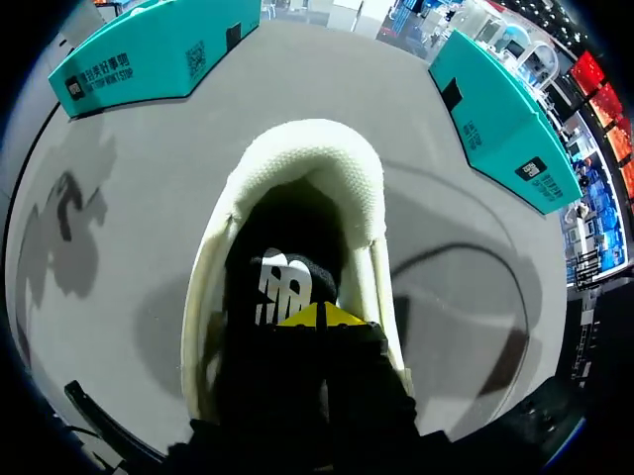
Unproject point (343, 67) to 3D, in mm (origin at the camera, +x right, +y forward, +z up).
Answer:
(37, 257, 252)

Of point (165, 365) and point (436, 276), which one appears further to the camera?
point (436, 276)

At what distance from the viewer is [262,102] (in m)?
0.20

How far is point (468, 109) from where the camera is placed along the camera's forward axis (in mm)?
233

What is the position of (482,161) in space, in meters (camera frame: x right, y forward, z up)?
(0.237, 0.225, 0.097)

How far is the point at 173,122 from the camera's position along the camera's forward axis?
174 mm

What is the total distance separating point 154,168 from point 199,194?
6.9cm

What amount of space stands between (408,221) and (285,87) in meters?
0.21

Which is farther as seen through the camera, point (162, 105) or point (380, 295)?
point (162, 105)

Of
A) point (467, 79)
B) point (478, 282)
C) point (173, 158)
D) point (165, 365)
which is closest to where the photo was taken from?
point (165, 365)

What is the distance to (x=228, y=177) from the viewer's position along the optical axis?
0.17 m

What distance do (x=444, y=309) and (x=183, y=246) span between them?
24.4 centimetres

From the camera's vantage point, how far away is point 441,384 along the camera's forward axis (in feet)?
0.48

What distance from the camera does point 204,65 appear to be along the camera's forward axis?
0.609 ft

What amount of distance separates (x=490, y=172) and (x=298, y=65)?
335 mm

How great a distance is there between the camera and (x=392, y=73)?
0.28 m

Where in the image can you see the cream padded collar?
[317, 157]

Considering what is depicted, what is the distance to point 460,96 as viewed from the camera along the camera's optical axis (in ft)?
0.81
